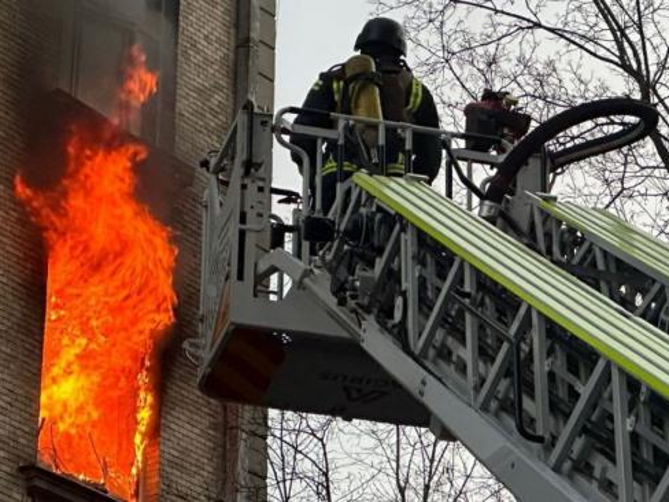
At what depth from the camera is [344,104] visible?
433 inches

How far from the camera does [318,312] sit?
34.2 feet

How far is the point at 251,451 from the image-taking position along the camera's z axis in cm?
1595

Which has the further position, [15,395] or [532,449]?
[15,395]

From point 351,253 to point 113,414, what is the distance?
577cm

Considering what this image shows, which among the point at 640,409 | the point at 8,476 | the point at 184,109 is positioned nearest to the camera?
the point at 640,409

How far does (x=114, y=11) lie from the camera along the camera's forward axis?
16.1 metres

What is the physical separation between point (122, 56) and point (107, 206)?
1.36 m

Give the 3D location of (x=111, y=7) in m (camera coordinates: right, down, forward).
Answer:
(-1.87, -2.05, 16.09)

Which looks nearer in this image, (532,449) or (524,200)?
(532,449)

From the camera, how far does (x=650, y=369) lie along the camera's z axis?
6.84 metres

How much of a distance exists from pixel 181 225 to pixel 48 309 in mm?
1573

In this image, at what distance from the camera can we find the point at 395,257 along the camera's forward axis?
30.8 ft

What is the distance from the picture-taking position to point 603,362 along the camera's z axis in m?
7.36

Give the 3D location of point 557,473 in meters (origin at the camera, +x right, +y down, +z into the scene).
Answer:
(0.89, 0.89, 7.67)

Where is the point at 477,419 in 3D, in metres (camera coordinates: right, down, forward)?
(0.62, 0.73, 8.30)

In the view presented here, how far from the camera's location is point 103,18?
16.0 metres

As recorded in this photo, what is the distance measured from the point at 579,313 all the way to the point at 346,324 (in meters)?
2.49

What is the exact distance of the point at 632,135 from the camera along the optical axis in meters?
10.1

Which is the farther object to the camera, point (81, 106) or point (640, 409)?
point (81, 106)

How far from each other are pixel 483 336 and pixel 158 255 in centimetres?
703

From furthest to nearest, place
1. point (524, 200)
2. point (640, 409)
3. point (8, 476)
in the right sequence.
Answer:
1. point (8, 476)
2. point (524, 200)
3. point (640, 409)

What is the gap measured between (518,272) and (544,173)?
7.42 ft
